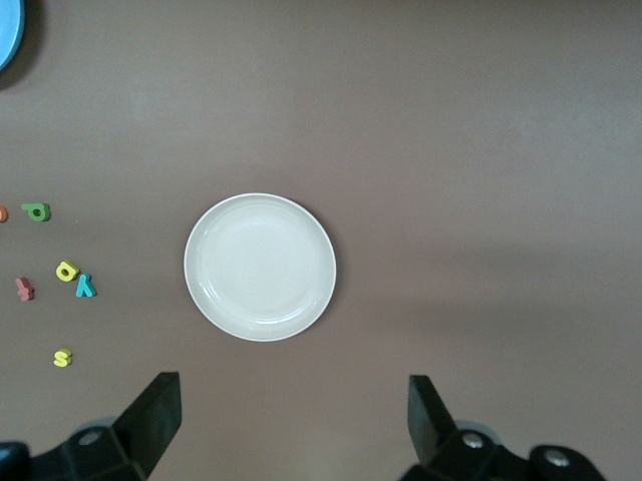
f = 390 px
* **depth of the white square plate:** not found
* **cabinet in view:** NO
* **pixel of the beige plate:** (261, 267)
